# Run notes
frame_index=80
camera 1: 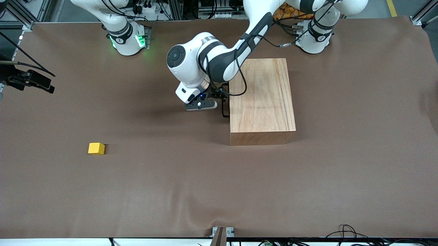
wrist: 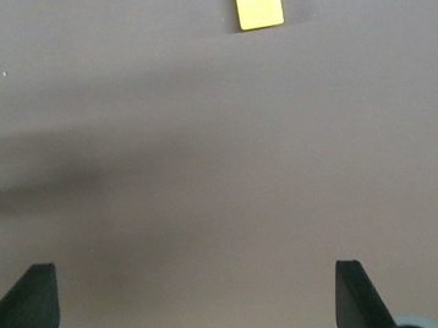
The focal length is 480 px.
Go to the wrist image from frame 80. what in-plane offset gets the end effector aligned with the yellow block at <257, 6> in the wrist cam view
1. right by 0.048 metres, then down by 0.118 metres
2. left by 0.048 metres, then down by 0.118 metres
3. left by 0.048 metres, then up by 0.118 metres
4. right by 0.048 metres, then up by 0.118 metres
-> 4
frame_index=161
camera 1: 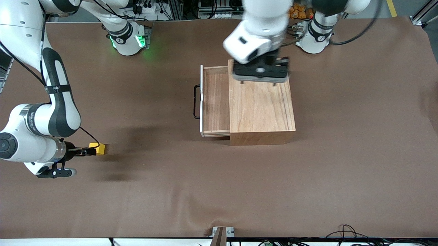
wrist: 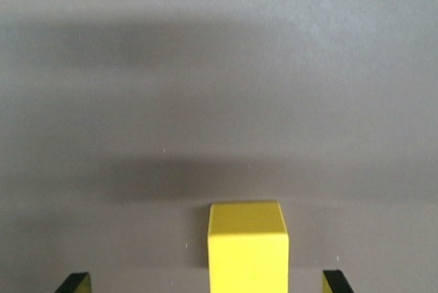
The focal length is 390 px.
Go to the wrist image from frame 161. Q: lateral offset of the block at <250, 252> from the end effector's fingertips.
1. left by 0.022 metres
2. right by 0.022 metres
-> 2
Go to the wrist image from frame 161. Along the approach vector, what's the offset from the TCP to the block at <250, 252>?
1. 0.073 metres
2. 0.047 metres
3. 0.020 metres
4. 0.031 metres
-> 1
